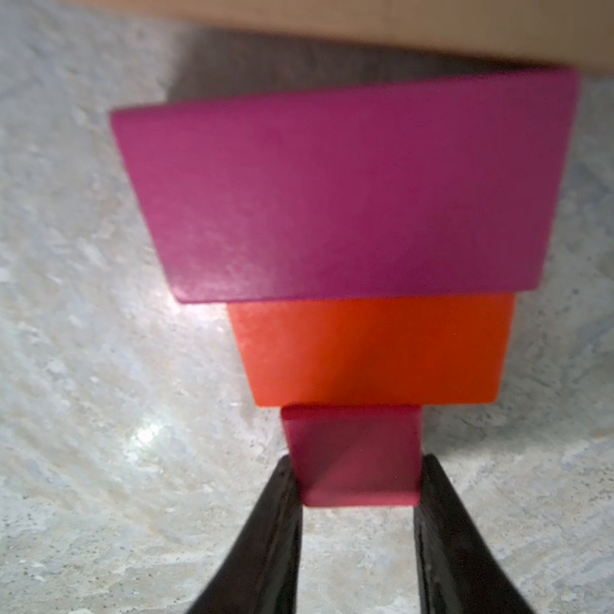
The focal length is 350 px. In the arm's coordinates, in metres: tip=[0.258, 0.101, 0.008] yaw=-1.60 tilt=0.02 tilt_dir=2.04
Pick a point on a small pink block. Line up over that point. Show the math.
Small pink block: pixel (352, 457)
Spot straight below the gripper: (355, 500)
Gap right in the picture ≈ -0.001 m
Gap up in the picture ≈ 0.020 m
Picture right, in the arm's axes = (cos(yaw), sin(yaw)) = (cos(-1.60), sin(-1.60)) = (-0.029, -1.000)
Picture up, in the arm's axes = (-sin(yaw), cos(yaw)) = (1.000, -0.029)
Move = gap right × picture right + gap up × picture up = -0.001 × (-0.029, -1.000) + 0.020 × (1.000, -0.029) = (0.020, 0.000) m
New position = tip + move = (0.258, 0.101) + (0.020, 0.000) = (0.278, 0.101) m
Length of the move = √(0.020² + 0.000²) = 0.02000 m
Lined up before moving (within 0.02 m)? 0.02000 ≥ 0.02, so no
